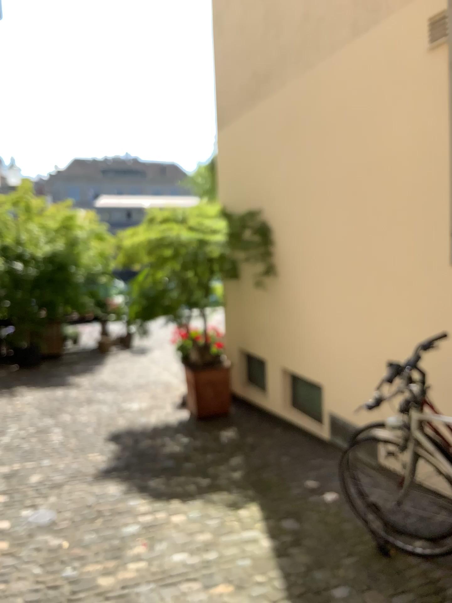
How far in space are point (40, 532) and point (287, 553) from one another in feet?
4.85

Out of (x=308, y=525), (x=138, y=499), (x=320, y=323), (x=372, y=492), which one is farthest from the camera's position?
(x=320, y=323)

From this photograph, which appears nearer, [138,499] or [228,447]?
[138,499]

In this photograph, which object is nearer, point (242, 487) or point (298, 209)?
point (242, 487)

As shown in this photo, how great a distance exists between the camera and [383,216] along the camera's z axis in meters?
3.37

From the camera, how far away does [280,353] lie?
499 cm

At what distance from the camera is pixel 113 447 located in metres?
4.66

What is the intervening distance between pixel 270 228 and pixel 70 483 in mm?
2796

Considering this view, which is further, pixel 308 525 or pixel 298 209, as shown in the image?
pixel 298 209

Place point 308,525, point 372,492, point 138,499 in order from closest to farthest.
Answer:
1. point 308,525
2. point 372,492
3. point 138,499

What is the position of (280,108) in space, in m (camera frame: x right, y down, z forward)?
(0.48, -1.71, 4.60)

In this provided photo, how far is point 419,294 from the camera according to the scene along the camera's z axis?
3.10m

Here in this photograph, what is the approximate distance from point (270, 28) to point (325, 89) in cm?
119

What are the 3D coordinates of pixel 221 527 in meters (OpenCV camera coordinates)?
(-0.03, 1.33, 3.01)

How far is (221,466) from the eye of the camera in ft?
13.2

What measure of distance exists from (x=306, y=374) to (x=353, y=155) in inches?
75.1

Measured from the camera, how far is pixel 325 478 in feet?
12.0

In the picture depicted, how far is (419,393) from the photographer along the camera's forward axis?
7.60 ft

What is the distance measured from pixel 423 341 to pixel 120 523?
2135 millimetres

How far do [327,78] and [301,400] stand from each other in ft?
8.83

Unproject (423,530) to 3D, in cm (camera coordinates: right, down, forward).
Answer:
(94, 109, 244)

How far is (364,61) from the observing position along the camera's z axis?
11.3 ft

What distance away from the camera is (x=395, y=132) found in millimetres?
3203
